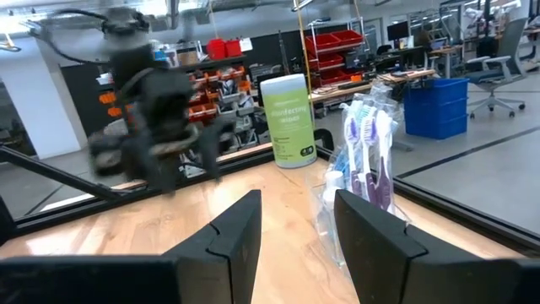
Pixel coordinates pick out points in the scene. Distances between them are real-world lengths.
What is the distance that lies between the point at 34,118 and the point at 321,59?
509.1cm

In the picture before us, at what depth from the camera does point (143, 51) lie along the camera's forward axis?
13.25 inches

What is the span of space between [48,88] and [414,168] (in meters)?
5.628

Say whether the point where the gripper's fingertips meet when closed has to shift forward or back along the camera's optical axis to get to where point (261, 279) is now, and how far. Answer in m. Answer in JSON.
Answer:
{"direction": "forward", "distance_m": 0.227}

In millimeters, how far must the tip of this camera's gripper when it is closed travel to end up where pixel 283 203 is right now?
405

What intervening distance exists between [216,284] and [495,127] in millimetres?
3887

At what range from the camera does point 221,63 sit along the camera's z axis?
220.1 centimetres

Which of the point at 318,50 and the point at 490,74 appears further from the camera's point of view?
the point at 318,50

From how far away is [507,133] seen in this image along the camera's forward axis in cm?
281.6

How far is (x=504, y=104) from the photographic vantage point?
336.1cm

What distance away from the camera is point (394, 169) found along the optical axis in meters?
2.518

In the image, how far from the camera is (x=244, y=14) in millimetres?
4974

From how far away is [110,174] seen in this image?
317 mm

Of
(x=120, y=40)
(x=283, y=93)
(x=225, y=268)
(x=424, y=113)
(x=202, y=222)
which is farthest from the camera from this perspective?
(x=424, y=113)

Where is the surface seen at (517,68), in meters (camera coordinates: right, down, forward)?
(2.913, -0.998, 3.202)

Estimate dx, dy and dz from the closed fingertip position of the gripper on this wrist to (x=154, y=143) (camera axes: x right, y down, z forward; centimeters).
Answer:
(-15.0, -3.0, 21.9)

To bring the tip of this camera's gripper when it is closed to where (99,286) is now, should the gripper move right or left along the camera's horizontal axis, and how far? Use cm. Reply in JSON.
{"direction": "left", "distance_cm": 3.3}

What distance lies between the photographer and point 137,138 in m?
0.306

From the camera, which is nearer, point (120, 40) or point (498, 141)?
point (120, 40)

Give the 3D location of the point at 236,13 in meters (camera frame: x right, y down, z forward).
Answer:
(-0.626, -2.531, 4.944)

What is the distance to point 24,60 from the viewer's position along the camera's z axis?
14.547ft

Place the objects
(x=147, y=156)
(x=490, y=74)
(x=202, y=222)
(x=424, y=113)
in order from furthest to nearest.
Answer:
(x=490, y=74), (x=424, y=113), (x=202, y=222), (x=147, y=156)

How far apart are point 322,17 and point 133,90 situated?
5636 millimetres

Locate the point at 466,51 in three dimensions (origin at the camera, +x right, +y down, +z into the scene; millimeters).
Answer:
(2923, -1531, 4056)

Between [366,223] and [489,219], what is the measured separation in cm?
36.0

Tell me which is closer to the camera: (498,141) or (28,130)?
(498,141)

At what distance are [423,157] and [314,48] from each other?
2990mm
